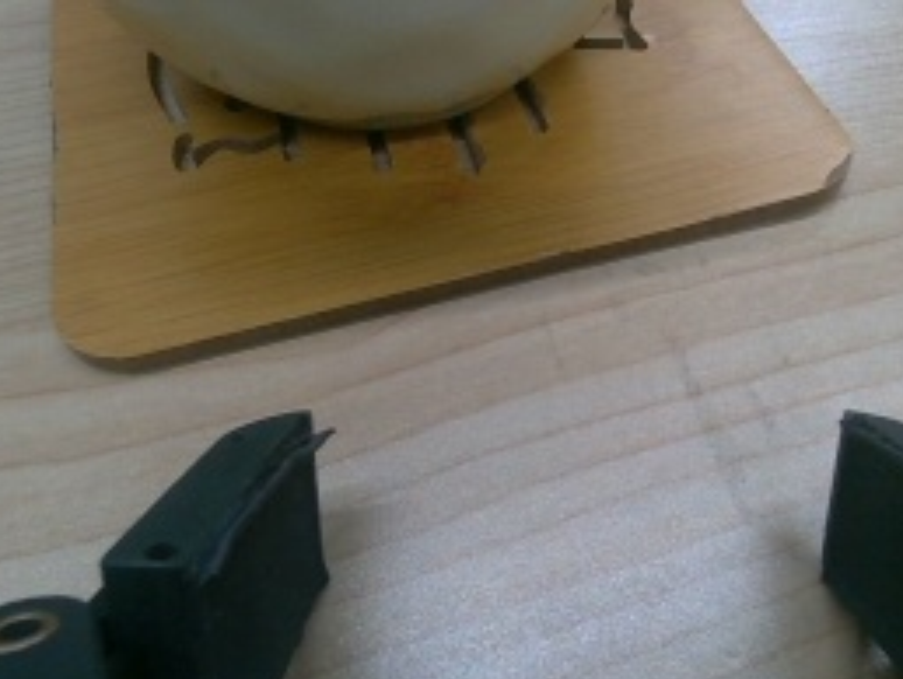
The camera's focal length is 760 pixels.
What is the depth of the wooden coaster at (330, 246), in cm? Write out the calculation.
Physical size ~ 14.1 cm
Edge pixels: (54, 180), (834, 180)
Size in pixels = 834 - 54 = 780 px
Distance from the camera = focal length * physical size / size in pixels = 760 * 14.1 / 780 = 13.7 cm
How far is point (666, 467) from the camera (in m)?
0.11
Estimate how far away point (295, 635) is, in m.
0.09
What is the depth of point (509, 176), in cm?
13.6
